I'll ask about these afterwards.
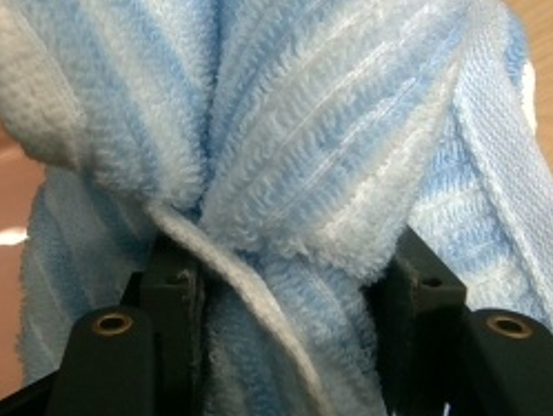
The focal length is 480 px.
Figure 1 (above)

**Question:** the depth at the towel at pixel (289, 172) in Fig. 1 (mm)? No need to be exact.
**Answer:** 76

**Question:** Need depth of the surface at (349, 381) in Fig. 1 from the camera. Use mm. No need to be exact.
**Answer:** 79

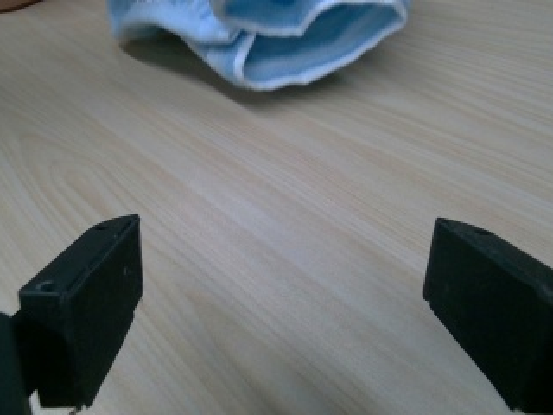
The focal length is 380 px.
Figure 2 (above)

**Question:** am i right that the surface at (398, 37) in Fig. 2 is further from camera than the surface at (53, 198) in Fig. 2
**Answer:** yes

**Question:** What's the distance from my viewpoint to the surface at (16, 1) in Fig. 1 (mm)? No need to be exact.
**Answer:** 71

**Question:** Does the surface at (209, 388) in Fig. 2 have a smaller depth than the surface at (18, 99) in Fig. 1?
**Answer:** no

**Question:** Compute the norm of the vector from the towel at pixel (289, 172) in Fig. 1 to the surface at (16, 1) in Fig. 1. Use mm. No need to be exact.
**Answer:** 49

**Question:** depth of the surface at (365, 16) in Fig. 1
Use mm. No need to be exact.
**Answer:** 78

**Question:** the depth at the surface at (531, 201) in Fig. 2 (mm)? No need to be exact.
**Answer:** 181

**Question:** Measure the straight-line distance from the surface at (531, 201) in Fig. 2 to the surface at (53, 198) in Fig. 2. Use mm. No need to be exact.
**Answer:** 230

